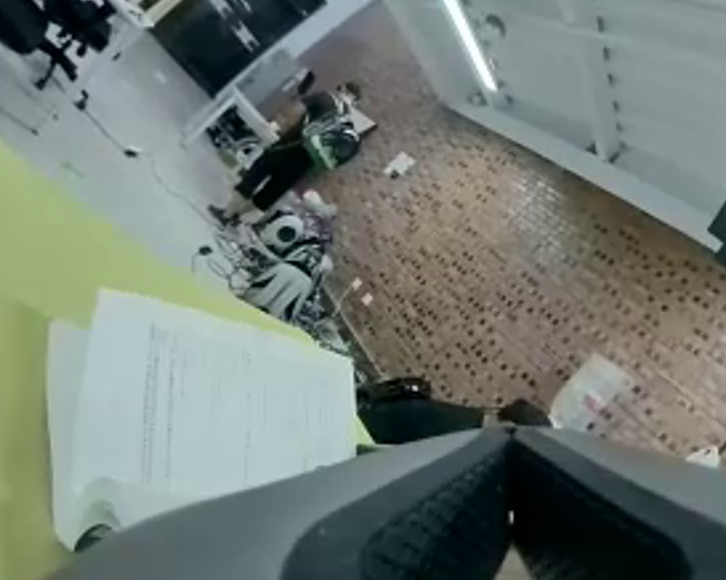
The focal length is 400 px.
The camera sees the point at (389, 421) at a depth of 1.59 m.
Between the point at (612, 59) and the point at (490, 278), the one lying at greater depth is the point at (490, 278).
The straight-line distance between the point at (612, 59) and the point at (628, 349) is 2.08 m.
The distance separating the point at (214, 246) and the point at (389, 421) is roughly 1.91 m.
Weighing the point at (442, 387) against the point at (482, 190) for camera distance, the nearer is the point at (442, 387).
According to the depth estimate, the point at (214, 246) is 2.91 m from the camera.
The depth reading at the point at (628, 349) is 2.21 m.
